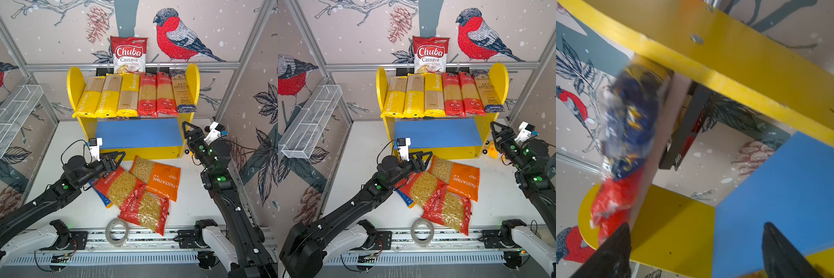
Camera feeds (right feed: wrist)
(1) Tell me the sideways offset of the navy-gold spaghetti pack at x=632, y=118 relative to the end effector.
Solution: 35 millimetres to the left
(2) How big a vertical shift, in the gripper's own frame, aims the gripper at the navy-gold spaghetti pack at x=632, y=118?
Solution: 49 millimetres up
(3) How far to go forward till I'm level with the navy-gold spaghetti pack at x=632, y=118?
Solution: around 30 millimetres
